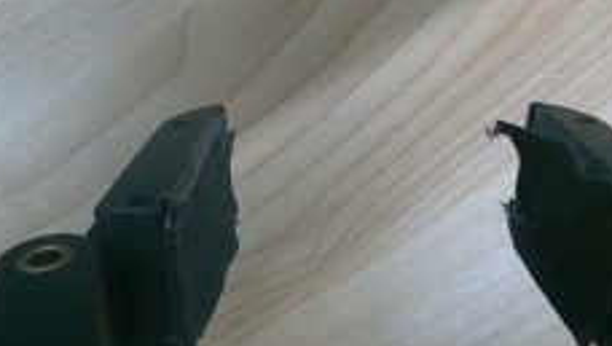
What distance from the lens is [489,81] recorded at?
0.161 meters

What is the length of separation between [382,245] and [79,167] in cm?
8.5

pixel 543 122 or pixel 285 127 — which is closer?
pixel 543 122

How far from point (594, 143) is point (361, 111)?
7.8 centimetres

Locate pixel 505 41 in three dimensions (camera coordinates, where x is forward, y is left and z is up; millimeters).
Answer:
(162, -57, 37)

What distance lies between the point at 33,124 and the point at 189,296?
9.8 centimetres

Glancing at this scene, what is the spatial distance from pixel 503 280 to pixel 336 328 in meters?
0.048

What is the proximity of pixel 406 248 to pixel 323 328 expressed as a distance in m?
0.032

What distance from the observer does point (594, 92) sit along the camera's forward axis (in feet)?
0.530

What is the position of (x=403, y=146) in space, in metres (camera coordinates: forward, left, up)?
(0.161, -0.027, 0.007)

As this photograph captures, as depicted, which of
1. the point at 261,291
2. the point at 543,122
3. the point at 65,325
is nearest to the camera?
the point at 65,325

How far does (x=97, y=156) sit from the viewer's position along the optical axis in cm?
16.0

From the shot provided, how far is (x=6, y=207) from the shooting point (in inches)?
6.29

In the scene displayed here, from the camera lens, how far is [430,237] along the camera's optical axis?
0.160 metres

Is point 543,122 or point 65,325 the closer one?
point 65,325

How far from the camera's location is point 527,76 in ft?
0.530

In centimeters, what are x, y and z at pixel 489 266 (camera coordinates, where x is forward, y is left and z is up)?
(16.0, -5.1, -2.6)

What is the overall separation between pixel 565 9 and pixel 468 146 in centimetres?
4.9

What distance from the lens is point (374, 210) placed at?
0.525 feet

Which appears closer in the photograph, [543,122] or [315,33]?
[543,122]

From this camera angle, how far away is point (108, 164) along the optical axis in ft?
0.525

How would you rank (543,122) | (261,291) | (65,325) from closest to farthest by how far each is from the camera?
(65,325) < (543,122) < (261,291)

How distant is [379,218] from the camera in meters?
0.160
